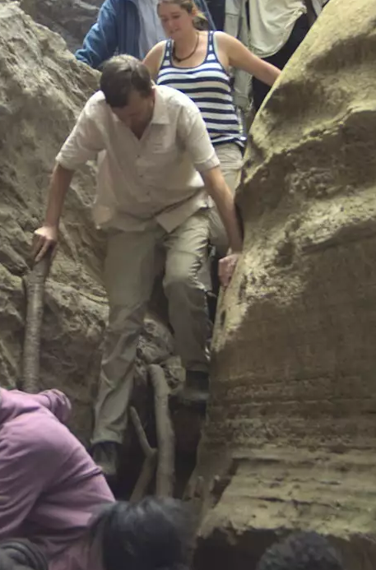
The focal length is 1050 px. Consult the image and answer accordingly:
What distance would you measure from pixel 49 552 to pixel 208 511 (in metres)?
1.07

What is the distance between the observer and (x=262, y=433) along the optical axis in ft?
15.2

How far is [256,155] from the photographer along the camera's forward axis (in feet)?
16.5

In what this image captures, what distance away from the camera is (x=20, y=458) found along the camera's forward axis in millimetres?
3708

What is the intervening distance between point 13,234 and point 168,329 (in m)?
1.12

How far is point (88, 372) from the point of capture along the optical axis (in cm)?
541

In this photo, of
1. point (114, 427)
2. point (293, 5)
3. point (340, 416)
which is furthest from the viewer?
point (293, 5)

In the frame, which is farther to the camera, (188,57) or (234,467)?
(188,57)

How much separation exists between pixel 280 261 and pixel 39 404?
4.12 ft

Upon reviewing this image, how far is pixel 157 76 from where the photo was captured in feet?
20.2

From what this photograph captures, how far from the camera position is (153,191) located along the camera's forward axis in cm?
535

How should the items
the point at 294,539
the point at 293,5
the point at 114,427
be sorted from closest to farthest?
1. the point at 294,539
2. the point at 114,427
3. the point at 293,5

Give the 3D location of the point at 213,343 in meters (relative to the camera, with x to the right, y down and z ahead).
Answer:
(0.12, 0.28, 5.02)

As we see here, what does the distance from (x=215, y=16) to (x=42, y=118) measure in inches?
76.8

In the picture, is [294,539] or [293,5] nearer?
[294,539]

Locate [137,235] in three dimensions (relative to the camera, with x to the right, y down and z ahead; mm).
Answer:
(-259, -252, 5407)

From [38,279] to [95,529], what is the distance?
2.34 metres

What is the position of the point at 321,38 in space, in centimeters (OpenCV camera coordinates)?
(58, -108, 474)

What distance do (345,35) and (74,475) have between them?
2.18 meters

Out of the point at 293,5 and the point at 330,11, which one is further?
the point at 293,5

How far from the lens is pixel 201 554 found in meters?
4.56

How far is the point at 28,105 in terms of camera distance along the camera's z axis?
5.76 m

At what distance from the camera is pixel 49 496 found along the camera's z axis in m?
3.80
